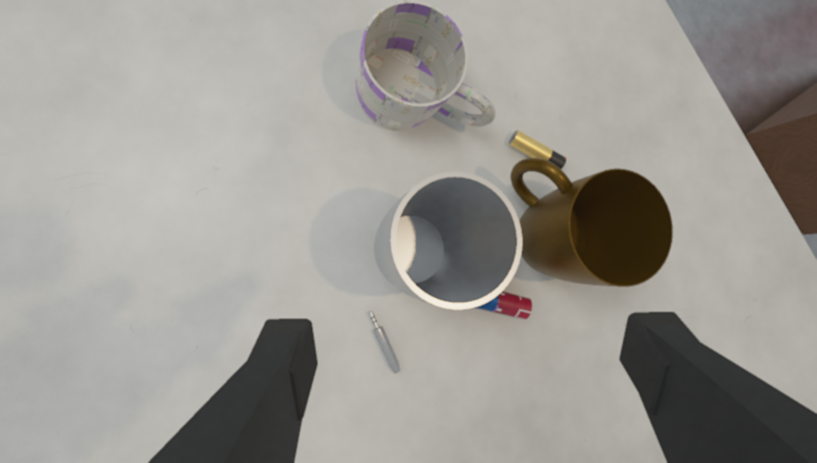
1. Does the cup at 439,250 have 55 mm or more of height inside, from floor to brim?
yep
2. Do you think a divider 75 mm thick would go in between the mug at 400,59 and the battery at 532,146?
nope
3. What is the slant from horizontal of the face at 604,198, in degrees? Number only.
85
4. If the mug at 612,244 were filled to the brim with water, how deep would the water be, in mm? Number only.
91
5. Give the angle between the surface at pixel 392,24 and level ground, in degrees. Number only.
88
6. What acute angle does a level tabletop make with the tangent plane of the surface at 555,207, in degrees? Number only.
89
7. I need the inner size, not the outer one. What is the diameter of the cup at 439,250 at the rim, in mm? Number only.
71
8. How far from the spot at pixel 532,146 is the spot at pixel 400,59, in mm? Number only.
131
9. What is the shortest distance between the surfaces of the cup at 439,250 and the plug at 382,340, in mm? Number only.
27
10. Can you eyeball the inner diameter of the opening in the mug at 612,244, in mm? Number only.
78
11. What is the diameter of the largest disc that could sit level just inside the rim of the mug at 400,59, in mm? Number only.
71
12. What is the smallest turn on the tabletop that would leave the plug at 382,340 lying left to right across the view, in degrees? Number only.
65
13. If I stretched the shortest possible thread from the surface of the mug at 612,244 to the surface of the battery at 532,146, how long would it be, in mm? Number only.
22
